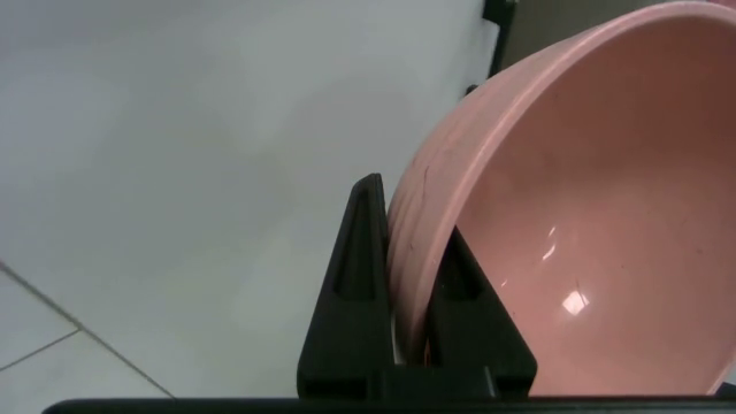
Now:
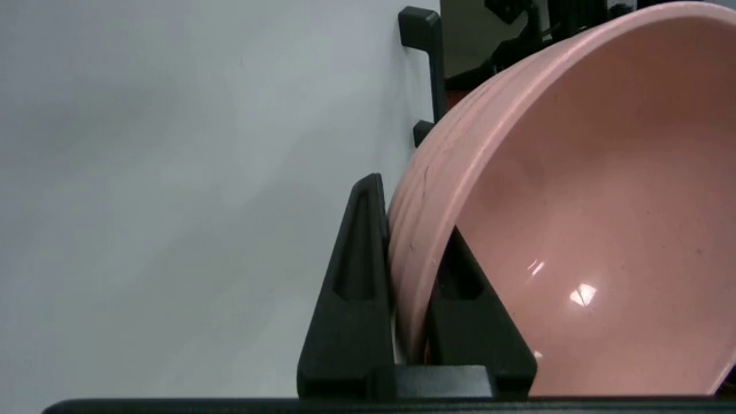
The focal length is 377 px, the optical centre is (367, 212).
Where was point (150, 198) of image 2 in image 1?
[309, 42]
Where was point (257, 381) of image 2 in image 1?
[305, 222]
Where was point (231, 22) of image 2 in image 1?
out of view
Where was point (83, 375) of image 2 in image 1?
[229, 141]
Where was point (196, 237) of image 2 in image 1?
[319, 85]
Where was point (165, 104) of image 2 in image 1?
out of view
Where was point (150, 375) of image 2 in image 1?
[256, 168]
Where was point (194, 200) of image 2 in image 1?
[329, 58]
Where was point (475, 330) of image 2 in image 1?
on the gripper
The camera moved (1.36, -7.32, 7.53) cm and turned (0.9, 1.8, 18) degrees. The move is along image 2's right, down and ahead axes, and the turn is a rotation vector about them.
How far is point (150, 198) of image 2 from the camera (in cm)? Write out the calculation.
In image 1: (309, 42)
Lens distortion: small
Without the rotation = (309, 42) rotated by (-0.9, -1.8, -18) degrees = (248, 76)
Shift in y = 76 - 198 = -122 px
Pixels from centre = 76 - 212 = -136 px
Depth = (focal length * move down - pixels from centre * move ahead) / shift = (377 * (-7.32) - (-136) * 7.53) / (-122) = (-2759.64 - (-1024.08)) / (-122) = -1735.56 / (-122) = 14.2 cm
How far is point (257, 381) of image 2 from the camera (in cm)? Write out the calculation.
In image 1: (305, 222)
Lens distortion: small
Without the rotation = (305, 222) rotated by (-0.9, -1.8, -18) degrees = (300, 249)
Shift in y = 249 - 381 = -132 px
Pixels from centre = 249 - 212 = 37 px
Depth = (focal length * move down - pixels from centre * move ahead) / shift = (377 * (-7.32) - 37 * 7.53) / (-132) = (-2759.64 - 278.61) / (-132) = -3038.25 / (-132) = 23.0 cm
